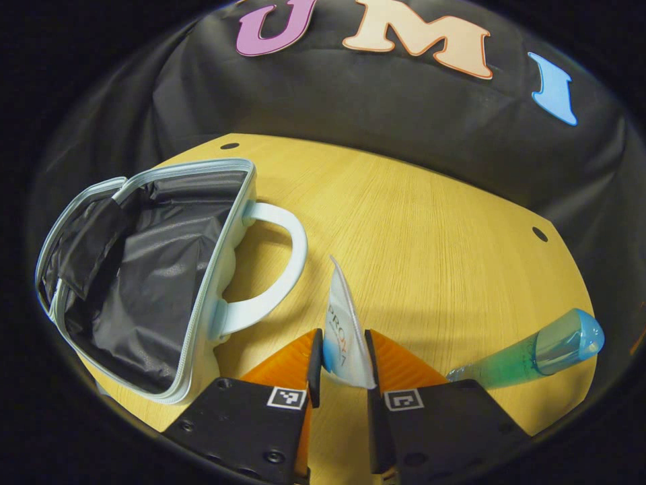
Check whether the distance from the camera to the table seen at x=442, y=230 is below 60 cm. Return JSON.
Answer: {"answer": true}
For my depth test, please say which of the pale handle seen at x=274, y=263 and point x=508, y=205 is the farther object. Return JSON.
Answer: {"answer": "point x=508, y=205"}
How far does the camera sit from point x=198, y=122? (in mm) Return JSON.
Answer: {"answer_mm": 618}
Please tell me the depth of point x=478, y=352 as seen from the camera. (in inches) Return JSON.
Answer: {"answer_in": 5.9}
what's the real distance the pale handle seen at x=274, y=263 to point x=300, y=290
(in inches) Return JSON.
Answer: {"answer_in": 1.8}
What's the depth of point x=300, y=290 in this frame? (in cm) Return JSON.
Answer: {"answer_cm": 20.7}
